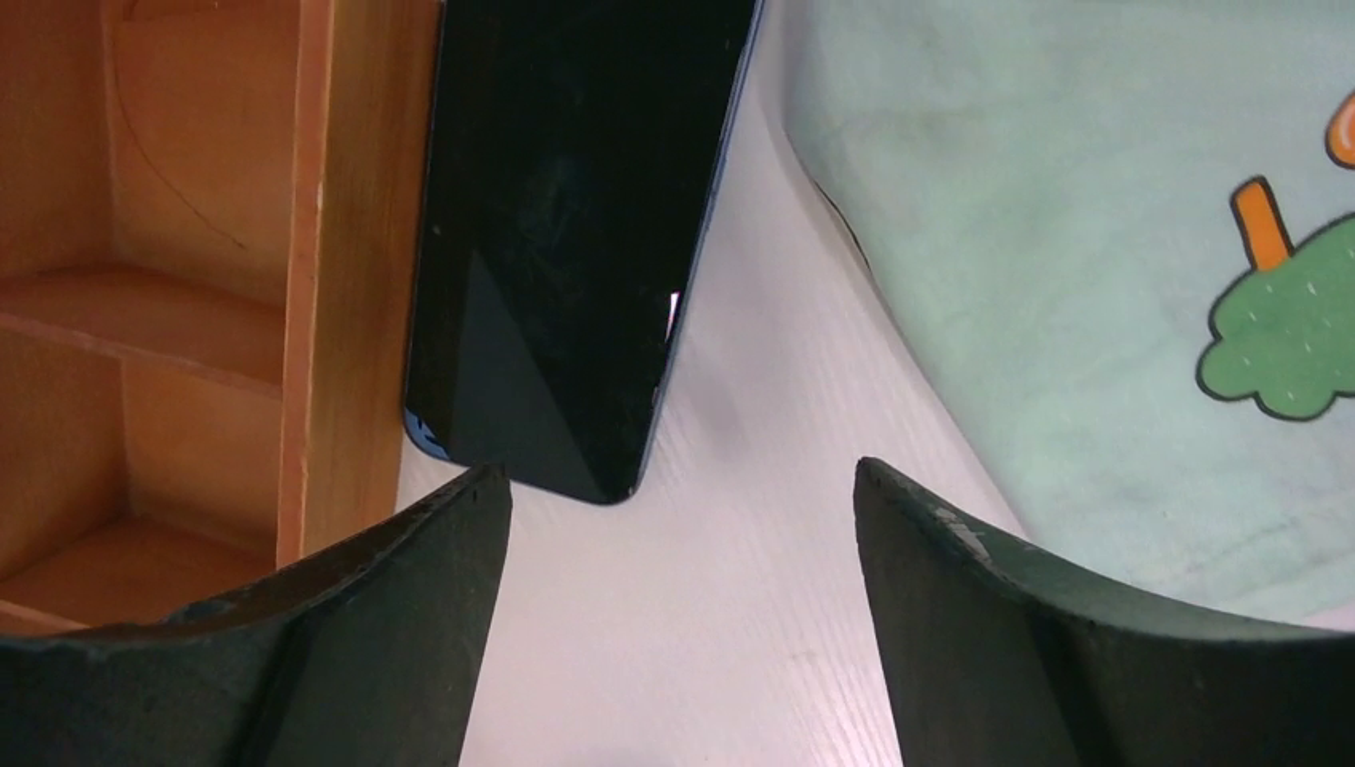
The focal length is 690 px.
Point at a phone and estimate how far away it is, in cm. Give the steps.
Position in the image: (585, 96)
Edges: (425, 196), (696, 256)
Apparent span = √((696 - 425)² + (256 - 196)²) = 278 px
Actual span ≈ 7.0 cm
Distance = focal length × actual span / apparent span = 690 × 7.0 / 278 = 17.4 cm
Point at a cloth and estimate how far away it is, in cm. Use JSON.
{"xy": [1079, 155], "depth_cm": 14.8}
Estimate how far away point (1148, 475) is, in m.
0.17
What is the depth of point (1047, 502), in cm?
17.8
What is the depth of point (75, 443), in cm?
19.7
